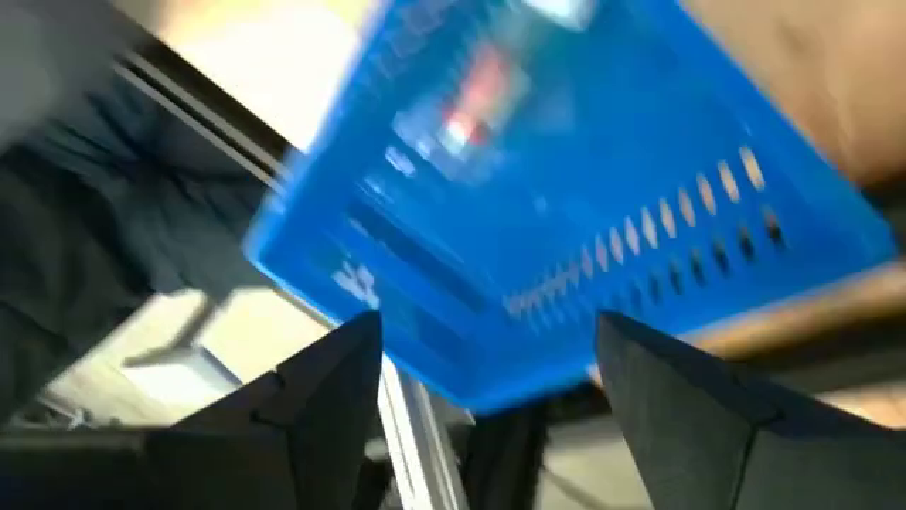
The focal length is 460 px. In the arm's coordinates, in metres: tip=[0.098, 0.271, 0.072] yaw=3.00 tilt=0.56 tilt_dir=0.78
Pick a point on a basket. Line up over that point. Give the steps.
Basket: at (568, 213)
Where the gripper would land: (561, 154)
Offset right in the picture: about 0.006 m
Offset up in the picture: about -0.024 m
Picture right, in the arm's axes = (cos(yaw), sin(yaw)) = (cos(3.00), sin(3.00)) = (-0.990, 0.141)
Picture up, in the arm's axes = (-sin(yaw), cos(yaw)) = (-0.141, -0.990)
Move = offset right * picture right + offset up * picture up = 0.006 * (-0.990, 0.141) + (-0.024) * (-0.141, -0.990) = (-0.003, 0.025) m
Target = tip + move = (0.098, 0.271) + (-0.003, 0.025) = (0.095, 0.296) m
Distance to move = sqrt((-0.003)^2 + 0.025^2) = 0.025 m
Lined up already (within 0.02 m)? 0.025 >= 0.02, so no
